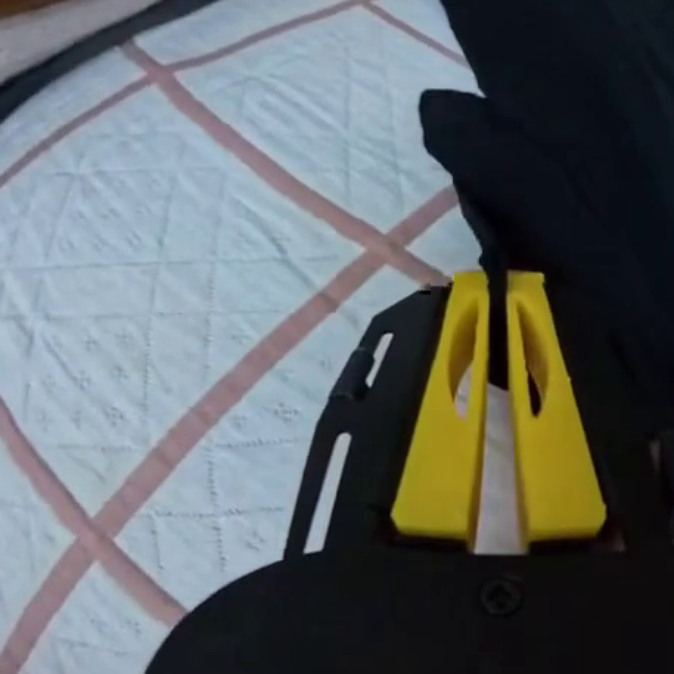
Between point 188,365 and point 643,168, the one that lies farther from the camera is point 643,168.
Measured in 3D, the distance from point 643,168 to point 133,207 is 38.5cm.
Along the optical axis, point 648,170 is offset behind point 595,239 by 4.5cm.
